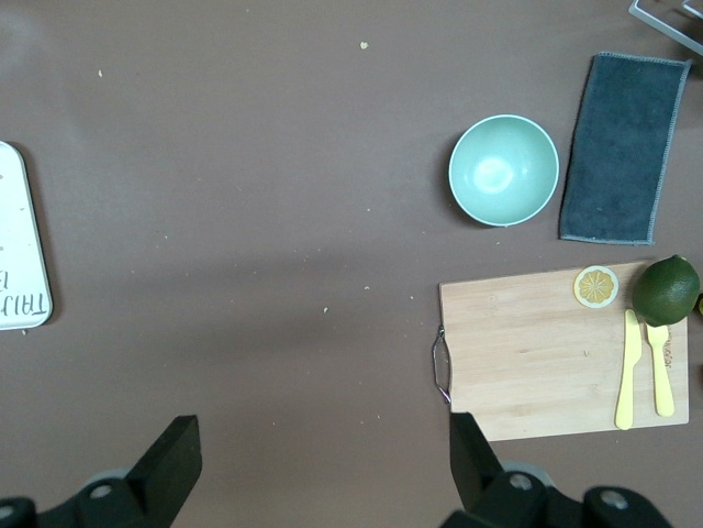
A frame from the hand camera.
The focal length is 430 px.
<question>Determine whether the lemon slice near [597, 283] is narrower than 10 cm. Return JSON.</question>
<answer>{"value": true}</answer>
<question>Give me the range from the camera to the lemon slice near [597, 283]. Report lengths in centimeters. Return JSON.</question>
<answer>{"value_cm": 56.7}</answer>
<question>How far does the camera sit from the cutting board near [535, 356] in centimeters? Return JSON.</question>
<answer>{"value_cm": 58.8}</answer>
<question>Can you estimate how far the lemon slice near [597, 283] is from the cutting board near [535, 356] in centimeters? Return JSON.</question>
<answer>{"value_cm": 12.9}</answer>
